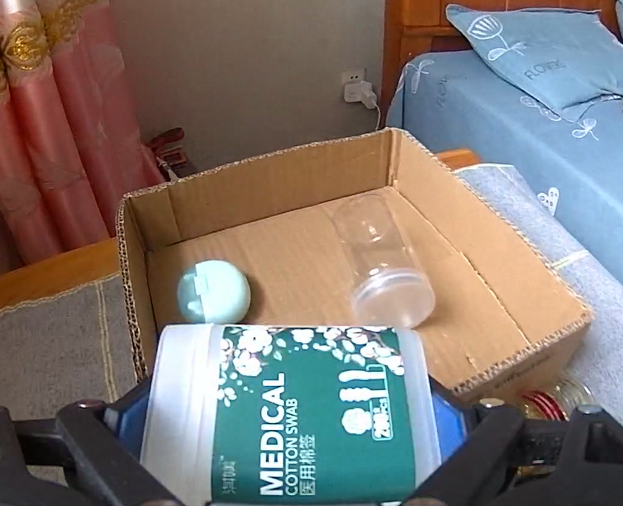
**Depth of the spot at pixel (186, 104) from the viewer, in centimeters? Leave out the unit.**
115.2

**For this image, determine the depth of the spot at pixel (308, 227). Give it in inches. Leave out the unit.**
15.6

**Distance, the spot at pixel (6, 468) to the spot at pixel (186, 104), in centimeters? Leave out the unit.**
121.4

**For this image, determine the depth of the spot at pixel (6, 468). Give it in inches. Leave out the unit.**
2.3

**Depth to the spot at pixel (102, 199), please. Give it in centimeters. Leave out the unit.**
58.6

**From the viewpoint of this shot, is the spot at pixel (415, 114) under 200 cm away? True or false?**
true

